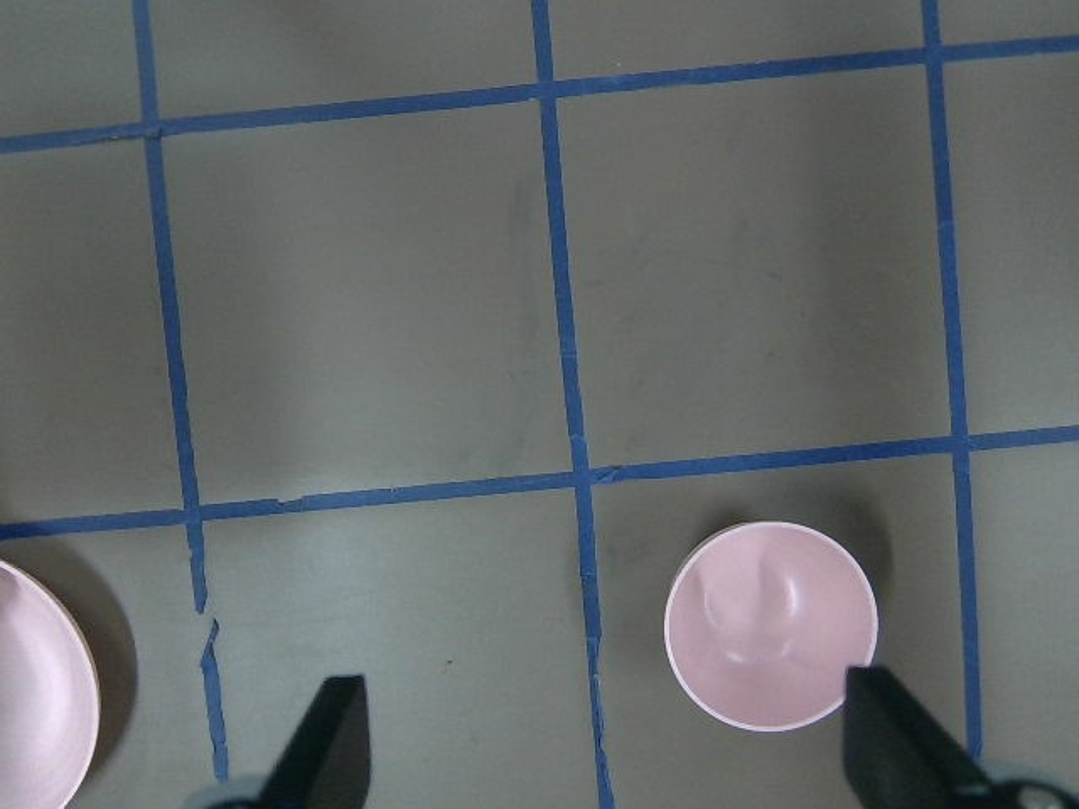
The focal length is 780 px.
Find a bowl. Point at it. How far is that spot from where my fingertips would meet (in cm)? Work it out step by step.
Where the fingertips would meet: pixel (601, 688), depth ≈ 16.0 cm
Bowl: pixel (769, 616), depth ≈ 48.7 cm
Ahead = object depth − fingertip depth = 48.7 − 16.0 = 32.7 cm
Right of the fingertips ≈ 12.9 cm
Down from the fingertips ≈ 7.2 cm
Distance = √(ahead² + right² + down²) = √(32.7² + 12.9² + 7.2²) = 35.9 cm
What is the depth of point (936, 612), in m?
0.491
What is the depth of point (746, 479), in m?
0.487
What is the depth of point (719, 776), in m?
0.498
